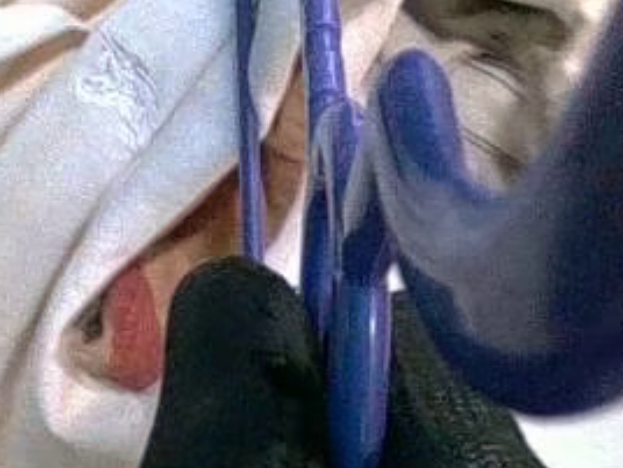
the surface at (x=382, y=348) camera distance (inches) = 3
the surface at (x=510, y=15) camera distance (inches) = 16
the surface at (x=282, y=364) camera distance (inches) = 3
the surface at (x=335, y=324) camera distance (inches) = 3
the surface at (x=280, y=322) camera distance (inches) = 3
the surface at (x=505, y=3) camera distance (inches) = 16
